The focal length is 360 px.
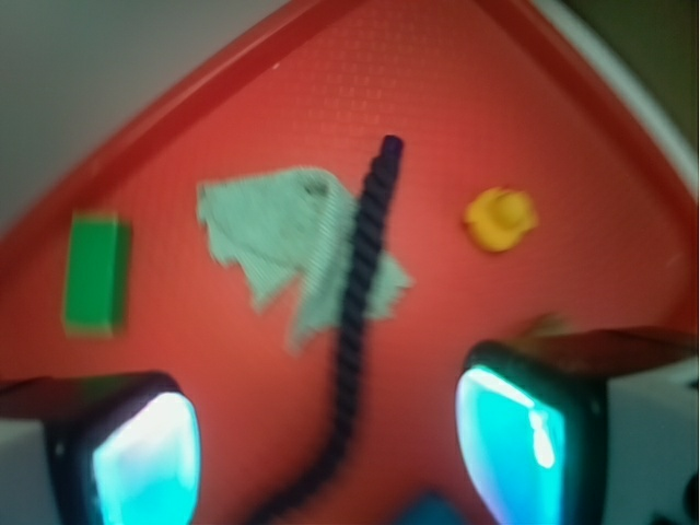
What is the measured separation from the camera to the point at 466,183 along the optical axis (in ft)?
0.61

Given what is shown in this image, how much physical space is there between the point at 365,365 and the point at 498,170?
0.12 m

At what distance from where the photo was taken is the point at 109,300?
0.17 m

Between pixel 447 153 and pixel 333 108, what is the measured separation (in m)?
0.07

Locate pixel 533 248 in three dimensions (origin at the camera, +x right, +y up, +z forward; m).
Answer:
(0.104, 0.010, 0.184)

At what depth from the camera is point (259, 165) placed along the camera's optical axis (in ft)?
0.62

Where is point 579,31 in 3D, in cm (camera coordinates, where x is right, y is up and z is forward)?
(15.0, 14.4, 20.0)

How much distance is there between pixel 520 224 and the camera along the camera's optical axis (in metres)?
0.18

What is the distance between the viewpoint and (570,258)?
7.21 inches

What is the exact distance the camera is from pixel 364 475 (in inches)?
6.88

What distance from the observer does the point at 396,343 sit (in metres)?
0.18

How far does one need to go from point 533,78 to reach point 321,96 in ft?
0.39

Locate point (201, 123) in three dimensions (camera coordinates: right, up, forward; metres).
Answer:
(-0.070, 0.078, 0.190)

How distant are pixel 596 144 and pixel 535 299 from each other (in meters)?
0.09

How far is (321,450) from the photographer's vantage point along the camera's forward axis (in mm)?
176

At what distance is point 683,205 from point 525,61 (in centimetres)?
11.9

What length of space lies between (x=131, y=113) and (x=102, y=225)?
0.212ft

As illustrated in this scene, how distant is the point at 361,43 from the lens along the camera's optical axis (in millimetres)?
193
